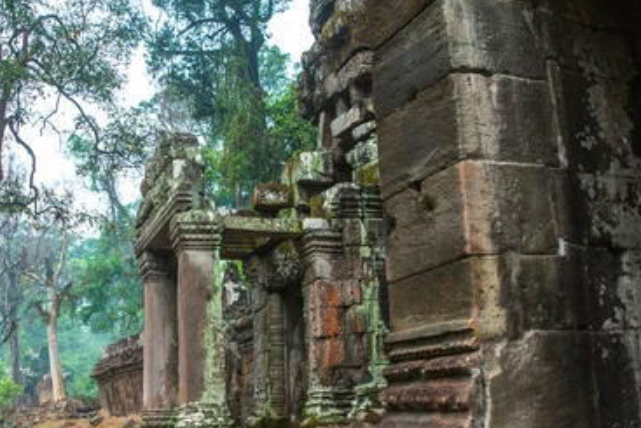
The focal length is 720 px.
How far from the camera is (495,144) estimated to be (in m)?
2.78

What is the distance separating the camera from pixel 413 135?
3.02 metres

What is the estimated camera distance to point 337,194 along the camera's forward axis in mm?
9555

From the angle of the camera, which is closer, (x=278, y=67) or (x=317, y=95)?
(x=317, y=95)

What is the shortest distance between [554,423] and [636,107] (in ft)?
4.52

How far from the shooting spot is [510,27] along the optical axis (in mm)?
2954

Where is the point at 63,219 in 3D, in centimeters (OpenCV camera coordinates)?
(-550, 11, 1509)

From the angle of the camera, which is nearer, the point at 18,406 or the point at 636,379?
the point at 636,379

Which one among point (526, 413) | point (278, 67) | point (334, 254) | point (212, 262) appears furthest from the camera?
point (278, 67)

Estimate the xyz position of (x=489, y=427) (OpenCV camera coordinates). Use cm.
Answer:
(57, 73, 252)

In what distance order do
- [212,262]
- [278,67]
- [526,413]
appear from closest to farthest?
[526,413]
[212,262]
[278,67]

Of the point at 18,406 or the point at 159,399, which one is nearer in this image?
the point at 159,399

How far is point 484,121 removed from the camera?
279cm

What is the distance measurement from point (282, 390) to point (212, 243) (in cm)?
389

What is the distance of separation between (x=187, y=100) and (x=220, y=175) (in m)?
6.67

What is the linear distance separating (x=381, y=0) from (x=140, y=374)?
1654 cm

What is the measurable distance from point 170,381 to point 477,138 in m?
6.71

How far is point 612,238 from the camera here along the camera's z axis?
9.62 feet

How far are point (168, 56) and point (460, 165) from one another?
22.7 meters

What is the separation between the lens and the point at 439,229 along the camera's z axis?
282 cm

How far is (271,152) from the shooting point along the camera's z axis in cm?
2050

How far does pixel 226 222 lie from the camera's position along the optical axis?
8.70 meters

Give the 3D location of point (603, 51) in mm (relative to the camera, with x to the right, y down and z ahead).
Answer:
(1163, -671, 3149)
